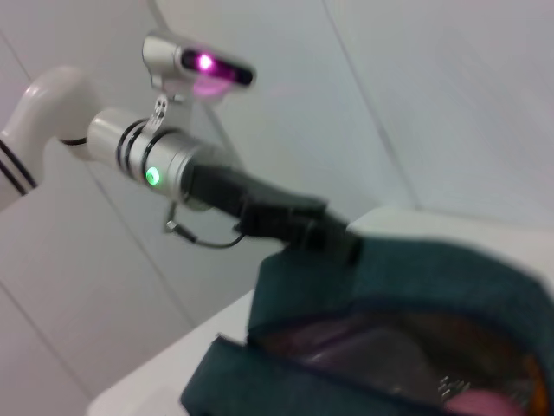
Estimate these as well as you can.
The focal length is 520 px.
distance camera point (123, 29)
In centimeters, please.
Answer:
134.2
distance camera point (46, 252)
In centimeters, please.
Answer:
140.6
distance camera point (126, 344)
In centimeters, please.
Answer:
154.8
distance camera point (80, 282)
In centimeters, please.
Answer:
145.7
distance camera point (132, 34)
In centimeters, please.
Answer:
135.0
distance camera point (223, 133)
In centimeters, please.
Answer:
142.0
